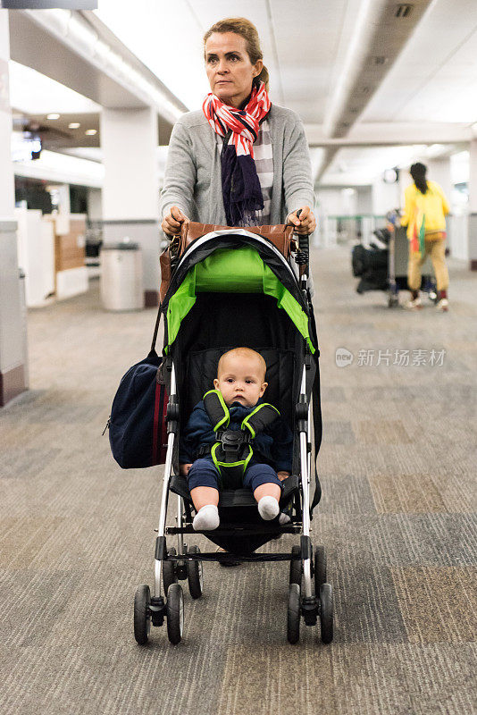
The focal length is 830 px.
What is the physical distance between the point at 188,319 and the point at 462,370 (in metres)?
3.83

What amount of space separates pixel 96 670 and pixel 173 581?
0.32 meters

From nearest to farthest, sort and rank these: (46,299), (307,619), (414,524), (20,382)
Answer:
1. (307,619)
2. (414,524)
3. (20,382)
4. (46,299)

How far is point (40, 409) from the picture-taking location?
15.6 ft

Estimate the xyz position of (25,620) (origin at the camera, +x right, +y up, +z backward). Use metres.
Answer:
(-0.56, -0.69, -2.16)

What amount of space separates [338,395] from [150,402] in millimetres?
3006

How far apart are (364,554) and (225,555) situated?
766 mm

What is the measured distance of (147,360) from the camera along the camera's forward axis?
2.30 m

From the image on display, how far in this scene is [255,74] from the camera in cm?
234

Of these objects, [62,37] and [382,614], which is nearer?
[382,614]

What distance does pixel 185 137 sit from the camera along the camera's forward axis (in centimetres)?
232

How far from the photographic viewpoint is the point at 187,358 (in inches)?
91.3

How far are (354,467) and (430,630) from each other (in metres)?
1.47

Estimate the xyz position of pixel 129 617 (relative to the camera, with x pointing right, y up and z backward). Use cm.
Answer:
(-28, -68, -216)

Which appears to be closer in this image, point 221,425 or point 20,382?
point 221,425

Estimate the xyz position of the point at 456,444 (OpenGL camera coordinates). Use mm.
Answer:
(1014, -406, -3852)

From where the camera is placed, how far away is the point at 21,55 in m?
7.12

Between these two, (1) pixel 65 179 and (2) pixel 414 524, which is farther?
(1) pixel 65 179

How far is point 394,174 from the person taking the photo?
1627 centimetres

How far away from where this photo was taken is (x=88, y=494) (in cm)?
320

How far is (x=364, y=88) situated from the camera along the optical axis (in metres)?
10.3

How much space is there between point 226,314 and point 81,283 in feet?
39.6

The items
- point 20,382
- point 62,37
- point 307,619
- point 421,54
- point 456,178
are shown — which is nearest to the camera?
point 307,619
